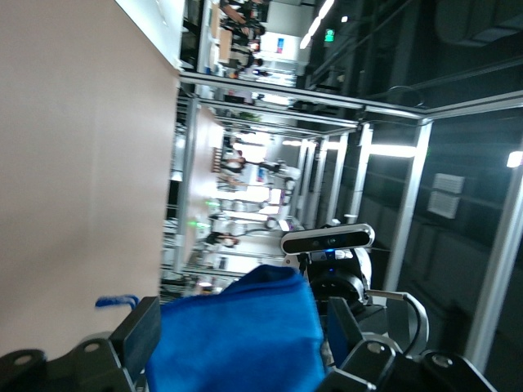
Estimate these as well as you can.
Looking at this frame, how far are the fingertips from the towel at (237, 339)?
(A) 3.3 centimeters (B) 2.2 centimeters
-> B
